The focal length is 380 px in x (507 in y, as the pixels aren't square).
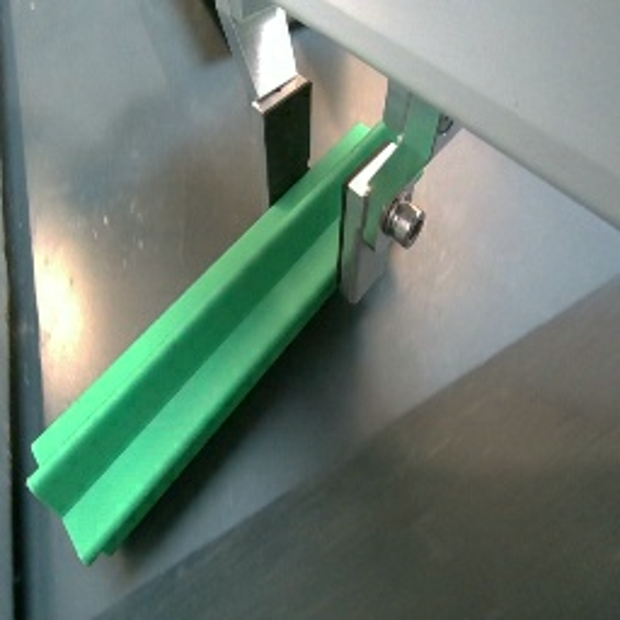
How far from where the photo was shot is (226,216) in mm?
182

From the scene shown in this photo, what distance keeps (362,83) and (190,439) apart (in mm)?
181

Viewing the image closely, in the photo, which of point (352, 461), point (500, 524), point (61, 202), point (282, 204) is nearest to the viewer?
point (500, 524)

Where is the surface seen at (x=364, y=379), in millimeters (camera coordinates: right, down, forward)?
(23, 20, 143)

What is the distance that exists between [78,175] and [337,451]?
0.174 meters

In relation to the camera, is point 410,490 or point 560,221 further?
point 560,221

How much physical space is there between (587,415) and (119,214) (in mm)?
194

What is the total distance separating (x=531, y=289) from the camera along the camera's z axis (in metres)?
0.157

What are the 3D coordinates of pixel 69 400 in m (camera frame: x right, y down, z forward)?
(-0.090, 0.026, 0.144)

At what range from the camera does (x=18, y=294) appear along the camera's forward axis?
168 millimetres

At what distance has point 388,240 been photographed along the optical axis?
0.448ft

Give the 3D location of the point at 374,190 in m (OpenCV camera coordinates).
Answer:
(0.022, -0.028, 0.116)

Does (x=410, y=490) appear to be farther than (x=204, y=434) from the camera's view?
No

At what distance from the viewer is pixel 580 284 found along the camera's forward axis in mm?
157

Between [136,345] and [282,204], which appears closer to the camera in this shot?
[136,345]

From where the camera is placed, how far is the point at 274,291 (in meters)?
0.146

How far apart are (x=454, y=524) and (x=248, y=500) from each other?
7.0 centimetres

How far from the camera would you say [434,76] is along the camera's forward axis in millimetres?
69

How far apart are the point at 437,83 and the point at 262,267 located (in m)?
0.086

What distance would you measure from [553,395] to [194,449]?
0.109m

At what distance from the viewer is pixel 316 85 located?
0.738 feet

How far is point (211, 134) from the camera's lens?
210mm

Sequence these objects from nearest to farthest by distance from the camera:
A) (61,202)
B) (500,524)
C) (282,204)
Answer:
(500,524) < (282,204) < (61,202)
